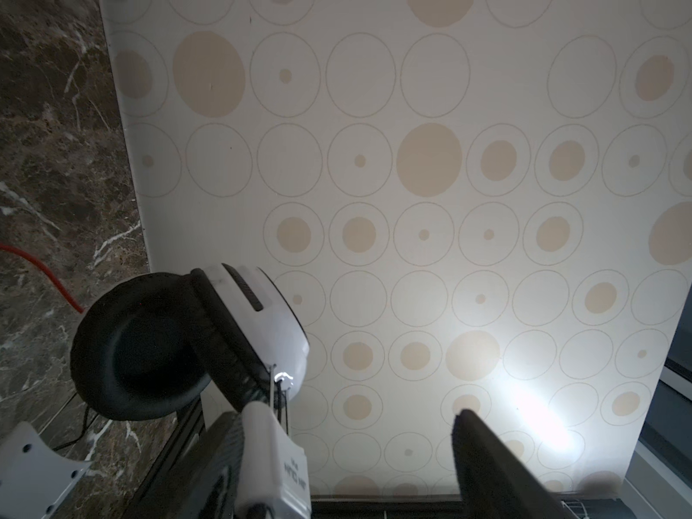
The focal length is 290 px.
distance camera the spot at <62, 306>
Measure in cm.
around 29.2 cm

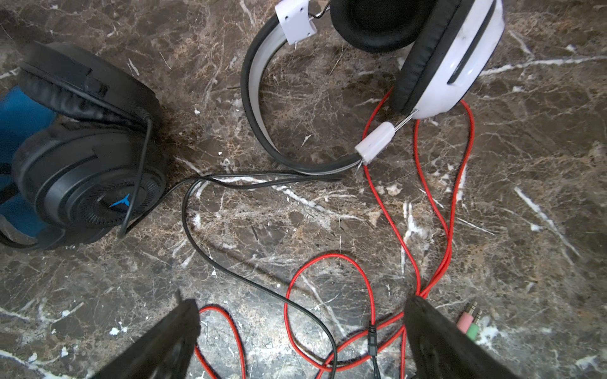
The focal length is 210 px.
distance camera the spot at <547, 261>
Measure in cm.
around 21.3 cm

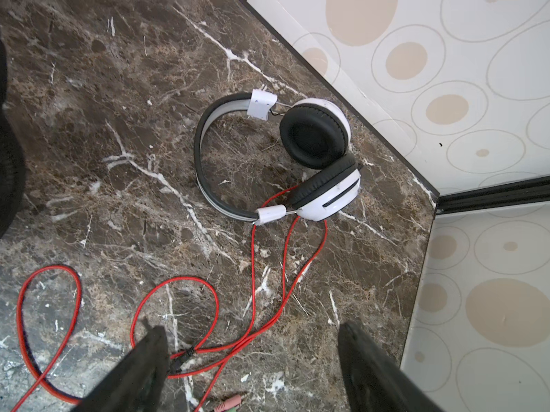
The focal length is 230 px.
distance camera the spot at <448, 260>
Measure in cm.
around 52.4 cm

